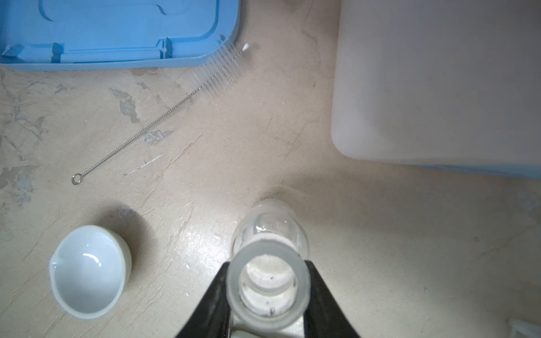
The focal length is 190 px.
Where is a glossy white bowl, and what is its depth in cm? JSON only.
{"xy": [91, 259], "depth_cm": 16.0}
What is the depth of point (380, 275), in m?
0.152
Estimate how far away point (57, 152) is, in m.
0.180
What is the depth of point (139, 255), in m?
0.168
